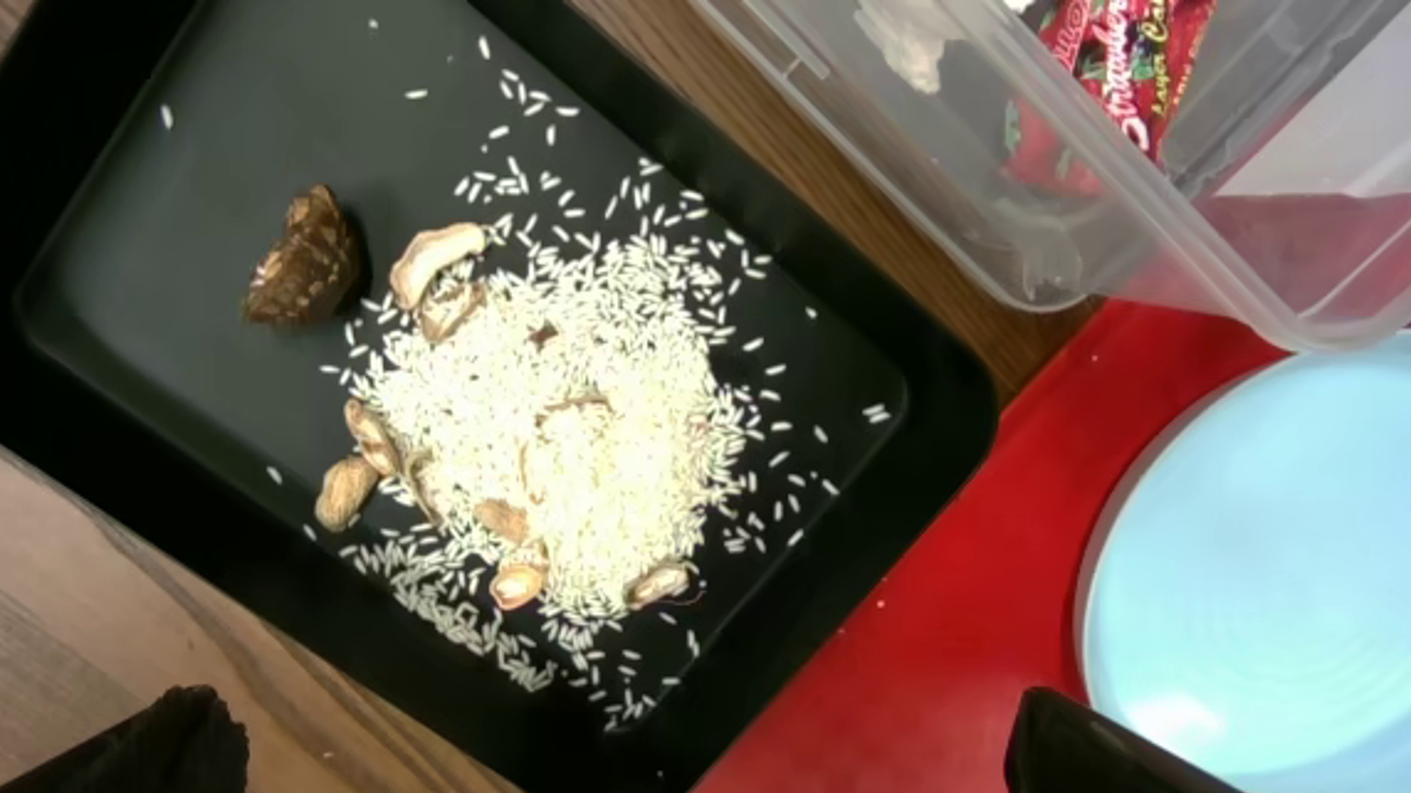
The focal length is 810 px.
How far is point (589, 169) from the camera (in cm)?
24.5
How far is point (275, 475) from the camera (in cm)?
26.2
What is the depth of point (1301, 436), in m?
0.27
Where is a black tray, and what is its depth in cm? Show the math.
Pixel: (90, 226)
Endpoints: (12, 45), (857, 604)
Size in pixels = √((857 − 12)² + (604 − 45)²) = 1013 px
Actual size ≈ 27.5 cm
Distance = focal length × actual size / size in pixels = 810 × 27.5 / 1013 = 22.0 cm
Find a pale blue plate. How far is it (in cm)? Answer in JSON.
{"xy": [1249, 581], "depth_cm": 28.3}
